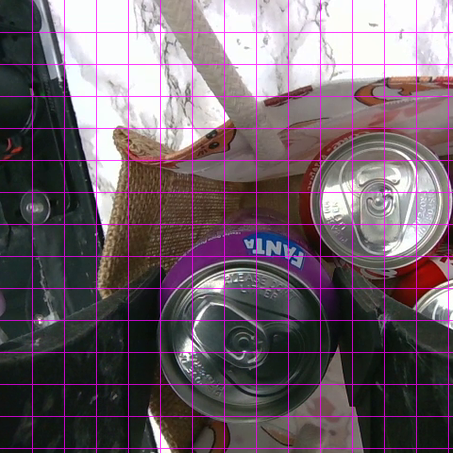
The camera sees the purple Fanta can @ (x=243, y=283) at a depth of 115mm.
